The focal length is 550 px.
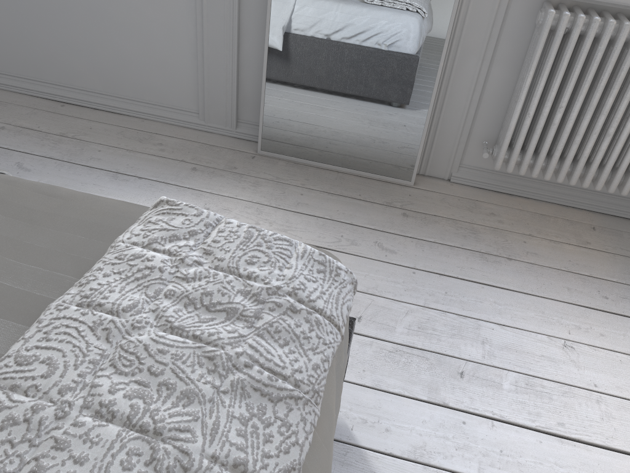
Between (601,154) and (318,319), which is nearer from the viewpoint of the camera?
(318,319)

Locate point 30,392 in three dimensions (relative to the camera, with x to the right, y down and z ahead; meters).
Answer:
(-0.32, 0.18, 0.61)

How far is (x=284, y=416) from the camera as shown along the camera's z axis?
0.67m

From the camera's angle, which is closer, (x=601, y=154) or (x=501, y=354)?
(x=501, y=354)

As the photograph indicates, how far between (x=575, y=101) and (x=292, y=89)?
1030 millimetres

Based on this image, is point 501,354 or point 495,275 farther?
point 495,275

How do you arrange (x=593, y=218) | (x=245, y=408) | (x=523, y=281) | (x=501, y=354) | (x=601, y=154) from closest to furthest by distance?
(x=245, y=408)
(x=501, y=354)
(x=523, y=281)
(x=601, y=154)
(x=593, y=218)

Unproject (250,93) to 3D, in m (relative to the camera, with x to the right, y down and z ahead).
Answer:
(-0.27, -0.60, 2.31)

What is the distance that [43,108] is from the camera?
244cm

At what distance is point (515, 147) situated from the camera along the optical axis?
80.6 inches

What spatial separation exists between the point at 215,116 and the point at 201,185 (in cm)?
46

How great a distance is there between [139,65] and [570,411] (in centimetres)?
208

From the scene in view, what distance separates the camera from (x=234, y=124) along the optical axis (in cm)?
238

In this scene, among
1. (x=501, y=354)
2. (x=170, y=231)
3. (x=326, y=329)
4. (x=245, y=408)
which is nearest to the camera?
(x=245, y=408)

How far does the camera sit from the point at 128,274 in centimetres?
79

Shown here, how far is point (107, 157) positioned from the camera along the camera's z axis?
2.17 m

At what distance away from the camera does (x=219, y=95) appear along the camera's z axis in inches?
91.5

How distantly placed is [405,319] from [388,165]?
799 millimetres

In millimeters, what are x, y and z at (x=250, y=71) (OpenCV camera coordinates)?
(-266, -672, 2254)

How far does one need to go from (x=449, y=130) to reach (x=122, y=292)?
1.71 metres

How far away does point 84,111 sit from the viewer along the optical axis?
2.46 metres

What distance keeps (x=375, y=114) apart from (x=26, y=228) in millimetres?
1464

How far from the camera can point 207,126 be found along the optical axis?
2.42m
